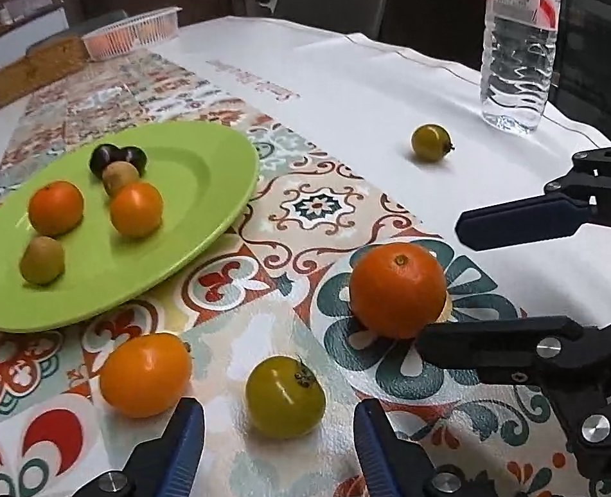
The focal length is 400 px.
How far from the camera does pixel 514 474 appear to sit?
110 millimetres

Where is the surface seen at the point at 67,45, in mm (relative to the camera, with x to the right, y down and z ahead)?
(-550, -516, 734)

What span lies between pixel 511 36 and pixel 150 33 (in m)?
0.827

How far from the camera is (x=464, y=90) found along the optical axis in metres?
0.397

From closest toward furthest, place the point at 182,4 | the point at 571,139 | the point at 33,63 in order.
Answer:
the point at 571,139
the point at 33,63
the point at 182,4

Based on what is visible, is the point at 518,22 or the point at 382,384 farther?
the point at 518,22

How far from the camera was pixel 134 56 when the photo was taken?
743 mm

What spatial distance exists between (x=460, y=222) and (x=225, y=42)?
0.698 m

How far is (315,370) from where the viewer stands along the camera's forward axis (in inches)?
5.95

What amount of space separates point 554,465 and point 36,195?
12.42 inches

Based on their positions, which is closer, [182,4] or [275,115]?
[275,115]

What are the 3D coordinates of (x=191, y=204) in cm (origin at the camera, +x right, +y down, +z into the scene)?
(-6.9, -2.8, 23.6)

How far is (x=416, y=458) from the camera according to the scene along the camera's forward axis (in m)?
0.084

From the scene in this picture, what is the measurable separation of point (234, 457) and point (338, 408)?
43 mm

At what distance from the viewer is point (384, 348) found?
15.6 centimetres

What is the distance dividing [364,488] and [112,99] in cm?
55.2

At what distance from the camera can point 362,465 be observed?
3.99 inches

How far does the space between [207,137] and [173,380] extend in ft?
0.660

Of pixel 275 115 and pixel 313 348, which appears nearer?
pixel 313 348

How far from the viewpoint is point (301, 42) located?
0.606m

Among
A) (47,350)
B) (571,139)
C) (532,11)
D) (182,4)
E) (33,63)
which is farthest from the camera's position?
(182,4)

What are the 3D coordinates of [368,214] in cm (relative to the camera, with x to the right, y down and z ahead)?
(3.6, -2.0, 22.5)

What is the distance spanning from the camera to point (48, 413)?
0.453 feet
